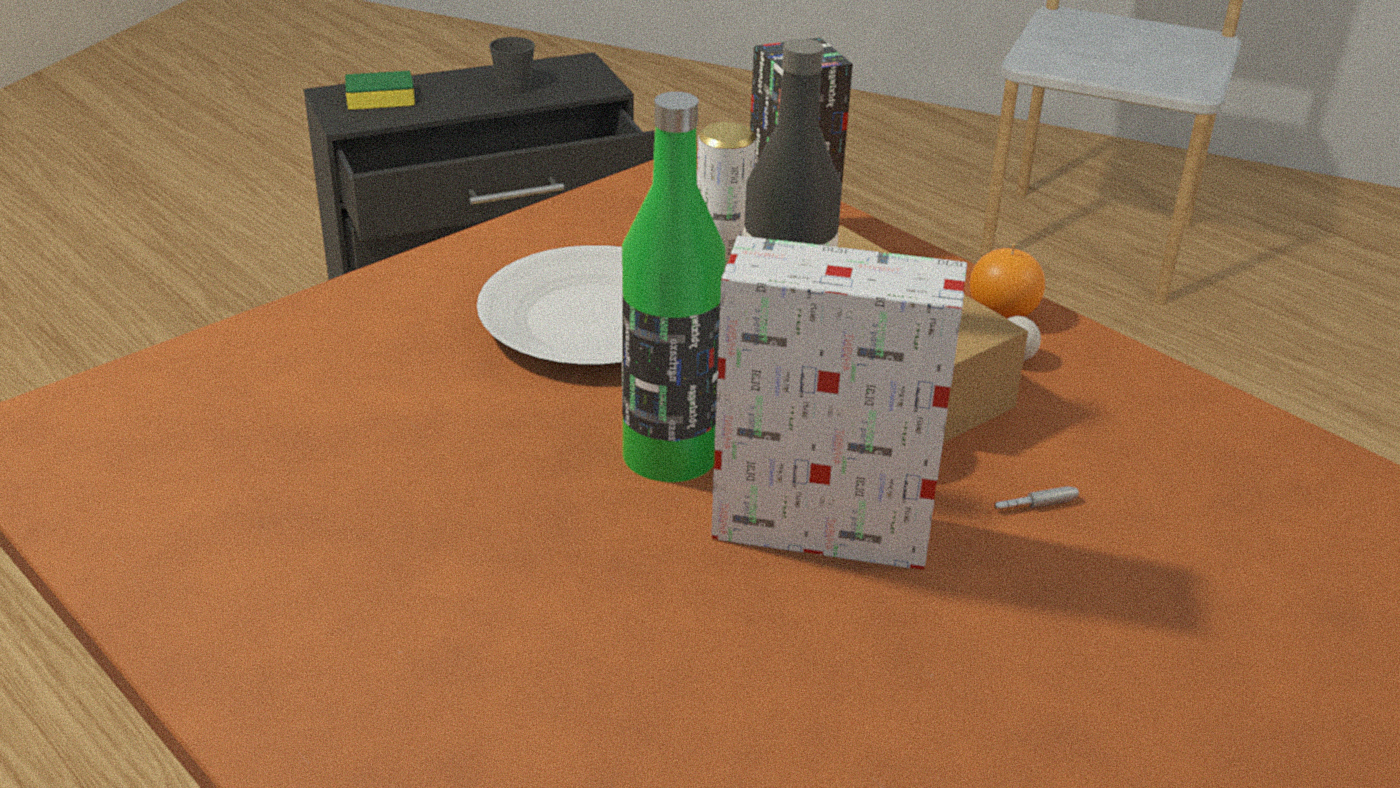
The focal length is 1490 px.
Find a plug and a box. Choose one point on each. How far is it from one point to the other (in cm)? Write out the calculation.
Plug: pixel (1041, 498), depth ≈ 114.0 cm
Box: pixel (833, 398), depth ≈ 101.5 cm
Offset in the image plane ≈ 18.7 cm
Depth offset = 114.0 − 101.5 = 12.5 cm
Distance = √(offset in the image plane² + depth offset²) = √(18.7² + 12.5²) = 22.5 cm
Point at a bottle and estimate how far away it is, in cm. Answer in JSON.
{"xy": [671, 310], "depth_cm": 107.3}
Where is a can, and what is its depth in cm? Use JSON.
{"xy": [726, 176], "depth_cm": 138.0}
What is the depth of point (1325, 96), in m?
3.619
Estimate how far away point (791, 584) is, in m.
1.066
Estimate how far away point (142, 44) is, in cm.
421.9
